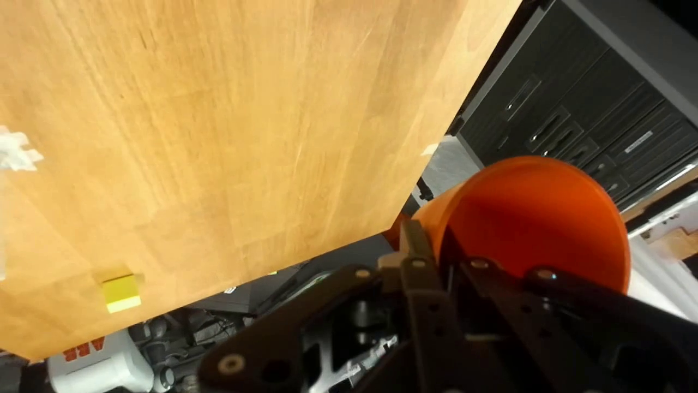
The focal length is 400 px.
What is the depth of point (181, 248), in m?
0.493
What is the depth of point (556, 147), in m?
1.496
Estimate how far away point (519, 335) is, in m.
0.088
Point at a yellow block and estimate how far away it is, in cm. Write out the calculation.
Location: (120, 288)
Edges: (117, 278), (125, 308)
Size in the image = sqrt((125 - 117)^2 + (308 - 278)^2) = 31 px
Actual size: about 3.8 cm
Distance from the camera = focal length * actual size / size in the image = 400 * 3.8 / 31 = 49.0 cm
